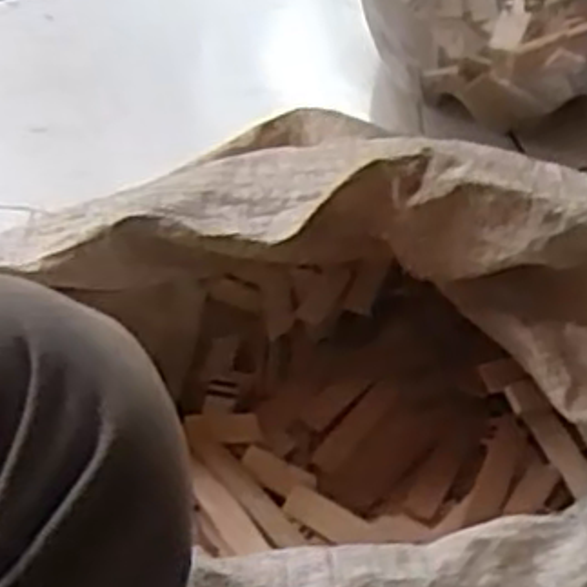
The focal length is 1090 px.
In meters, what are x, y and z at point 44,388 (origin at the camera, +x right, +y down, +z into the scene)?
(-0.083, 0.031, 0.390)

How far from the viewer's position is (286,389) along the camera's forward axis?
708 mm

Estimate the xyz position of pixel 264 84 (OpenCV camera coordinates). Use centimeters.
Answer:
(-2.4, -17.2, 89.8)

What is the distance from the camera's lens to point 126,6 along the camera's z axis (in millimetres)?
988

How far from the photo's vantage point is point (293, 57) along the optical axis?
89.9 cm

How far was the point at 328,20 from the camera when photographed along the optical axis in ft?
3.069

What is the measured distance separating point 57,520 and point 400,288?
0.395 metres

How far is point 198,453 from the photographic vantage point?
671 millimetres

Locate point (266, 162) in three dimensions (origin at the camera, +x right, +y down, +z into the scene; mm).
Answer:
(-16, -78, 654)

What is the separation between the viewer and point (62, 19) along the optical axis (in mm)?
985

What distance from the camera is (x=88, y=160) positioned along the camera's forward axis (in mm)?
881

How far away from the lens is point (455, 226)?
0.597 metres

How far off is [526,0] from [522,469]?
1.023ft

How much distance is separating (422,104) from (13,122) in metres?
0.328

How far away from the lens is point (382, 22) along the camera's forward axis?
813 mm
